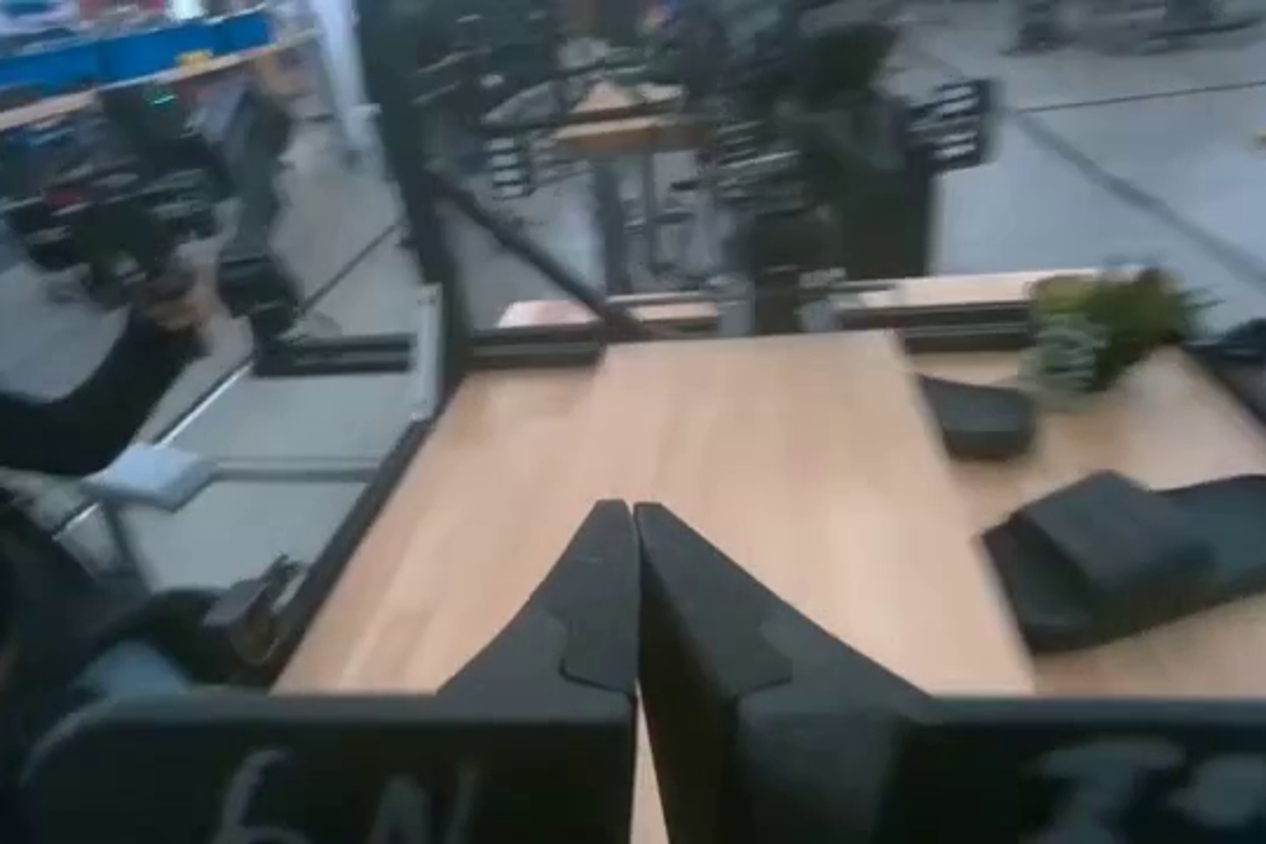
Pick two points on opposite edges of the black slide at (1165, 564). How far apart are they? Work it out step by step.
Physical size ≈ 7.8 cm
Opposite edges: (1141, 489), (1183, 616)
Size in the image = sqrt((1183 - 1141)^2 + (616 - 489)^2) = 134 px
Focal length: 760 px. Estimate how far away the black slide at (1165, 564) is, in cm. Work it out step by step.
Distance = focal length * physical size / size in the image = 760 * 7.8 / 134 = 44.2 cm
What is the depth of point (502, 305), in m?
0.913
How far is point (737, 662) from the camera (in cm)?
6.4
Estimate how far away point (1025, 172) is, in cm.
334.3
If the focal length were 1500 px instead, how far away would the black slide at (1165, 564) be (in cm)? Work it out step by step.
Distance = focal length * physical size / size in the image = 1500 * 7.8 / 134 = 87.3 cm
